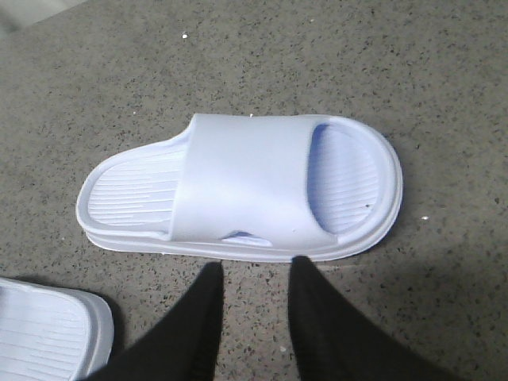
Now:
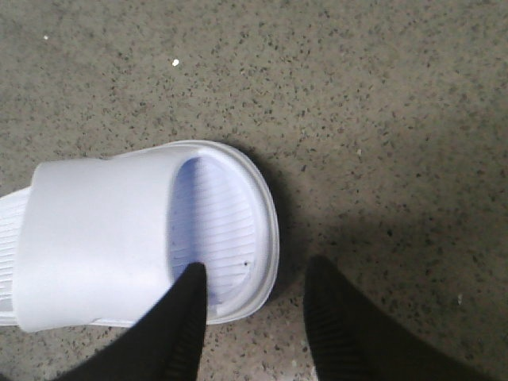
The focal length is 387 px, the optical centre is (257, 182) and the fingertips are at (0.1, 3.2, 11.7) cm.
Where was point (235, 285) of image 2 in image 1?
[354, 223]
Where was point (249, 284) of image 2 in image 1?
[370, 221]
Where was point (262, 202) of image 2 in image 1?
[390, 157]
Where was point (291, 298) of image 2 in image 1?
[399, 247]
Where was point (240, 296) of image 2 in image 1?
[361, 229]
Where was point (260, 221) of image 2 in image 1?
[388, 171]
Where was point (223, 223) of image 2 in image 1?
[344, 178]
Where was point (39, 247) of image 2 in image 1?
[198, 170]
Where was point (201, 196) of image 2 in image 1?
[324, 157]
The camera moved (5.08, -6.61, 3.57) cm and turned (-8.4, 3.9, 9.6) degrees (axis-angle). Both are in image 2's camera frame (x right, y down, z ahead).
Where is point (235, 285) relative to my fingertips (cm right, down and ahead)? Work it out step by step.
In image 1: (354, 223)
Lens distortion: small
Without the rotation = (354, 223) rotated by (8.4, -3.9, -9.6) degrees = (327, 152)
Shift in y = 152 - 285 = -133 px
Pixels from centre = 152 - 182 = -30 px
Depth = (focal length * move down - pixels from centre * move ahead) / shift = (387 * (-6.61) - (-30) * 3.57) / (-133) = (-2558.07 - (-107.1)) / (-133) = -2450.97 / (-133) = 18.4 cm
Right of the camera = (x - centre x) * depth / focal length = (235 - 257) * 18.4 / 387 = -1.0 cm
Down from the camera = (y - centre y) * depth / focal length = (285 - 182) * 18.4 / 387 = 4.9 cm
Offset = (right, down, depth) - fingertips = (-1.0, 4.9, 18.4) - (0.1, 3.2, 11.7) = (-1.1, 1.7, 6.7) cm
Between the fingers? no
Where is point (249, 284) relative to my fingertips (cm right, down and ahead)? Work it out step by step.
In image 1: (370, 221)
Lens distortion: small
Without the rotation = (370, 221) rotated by (8.4, -3.9, -9.6) degrees = (342, 147)
Shift in y = 147 - 284 = -137 px
Pixels from centre = 147 - 182 = -35 px
Depth = (focal length * move down - pixels from centre * move ahead) / shift = (387 * (-6.61) - (-35) * 3.57) / (-137) = (-2558.07 - (-124.95)) / (-137) = -2433.12 / (-137) = 17.8 cm
Right of the camera = (x - centre x) * depth / focal length = (249 - 257) * 17.8 / 387 = -0.4 cm
Down from the camera = (y - centre y) * depth / focal length = (284 - 182) * 17.8 / 387 = 4.7 cm
Offset = (right, down, depth) - fingertips = (-0.4, 4.7, 17.8) - (0.1, 3.2, 11.7) = (-0.5, 1.5, 6.1) cm
Between the fingers? no
